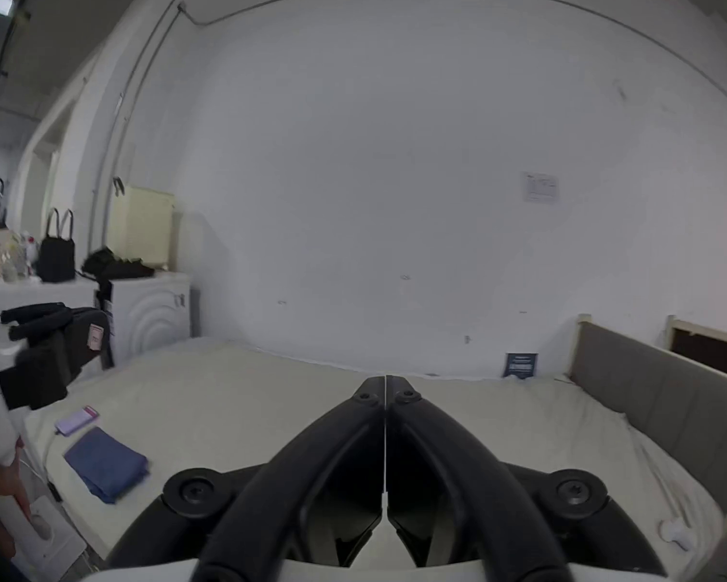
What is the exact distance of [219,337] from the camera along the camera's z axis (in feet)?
4.878

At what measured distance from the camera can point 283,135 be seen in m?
1.399

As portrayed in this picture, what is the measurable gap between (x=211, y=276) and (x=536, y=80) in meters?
2.325

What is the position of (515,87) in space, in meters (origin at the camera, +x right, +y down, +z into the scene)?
(0.842, -1.129, 1.084)

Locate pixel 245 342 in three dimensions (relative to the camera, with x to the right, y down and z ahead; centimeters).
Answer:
(-71.3, 32.0, 155.5)

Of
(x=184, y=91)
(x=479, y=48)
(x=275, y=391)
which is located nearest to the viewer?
(x=275, y=391)

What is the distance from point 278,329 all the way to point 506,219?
1346 mm

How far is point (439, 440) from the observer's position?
2.73 inches

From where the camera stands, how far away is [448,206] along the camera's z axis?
125.1cm

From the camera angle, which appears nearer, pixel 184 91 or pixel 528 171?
pixel 528 171

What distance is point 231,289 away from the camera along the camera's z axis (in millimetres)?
1546

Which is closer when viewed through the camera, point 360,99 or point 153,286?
point 153,286

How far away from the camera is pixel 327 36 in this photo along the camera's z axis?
128.3cm

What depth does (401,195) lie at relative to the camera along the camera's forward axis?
4.242 ft

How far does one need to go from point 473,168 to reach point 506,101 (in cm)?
48.3

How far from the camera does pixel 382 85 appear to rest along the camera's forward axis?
4.100ft

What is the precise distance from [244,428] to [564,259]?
5.111 ft

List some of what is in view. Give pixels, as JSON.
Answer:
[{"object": "phone", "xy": [76, 419]}, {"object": "short-sleeved shirt", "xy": [105, 464]}]
